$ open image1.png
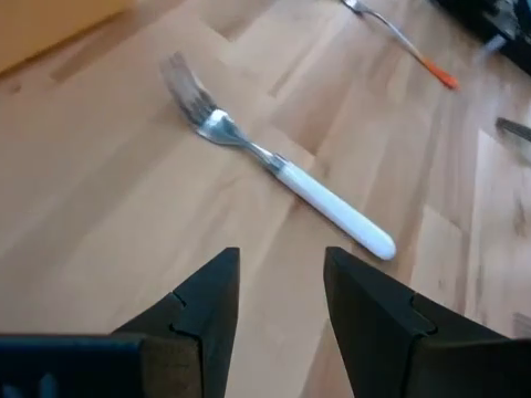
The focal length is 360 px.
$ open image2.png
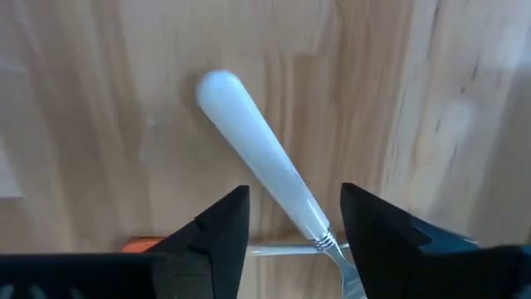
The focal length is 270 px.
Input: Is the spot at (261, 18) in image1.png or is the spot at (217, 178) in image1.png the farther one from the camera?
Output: The spot at (261, 18) in image1.png.
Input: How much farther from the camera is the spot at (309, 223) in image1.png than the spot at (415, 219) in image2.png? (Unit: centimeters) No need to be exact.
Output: 13 centimetres.
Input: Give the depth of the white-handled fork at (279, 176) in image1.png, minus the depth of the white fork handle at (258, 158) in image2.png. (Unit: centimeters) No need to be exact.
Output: 9 centimetres.
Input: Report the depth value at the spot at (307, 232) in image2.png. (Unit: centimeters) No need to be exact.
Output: 13 centimetres.
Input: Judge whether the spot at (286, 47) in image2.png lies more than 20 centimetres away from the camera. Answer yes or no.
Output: No.
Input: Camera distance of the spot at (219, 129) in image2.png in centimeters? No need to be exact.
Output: 11 centimetres.
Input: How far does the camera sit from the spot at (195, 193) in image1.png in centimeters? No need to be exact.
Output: 18 centimetres.
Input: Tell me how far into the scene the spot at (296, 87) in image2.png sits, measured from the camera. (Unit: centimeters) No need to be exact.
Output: 11 centimetres.
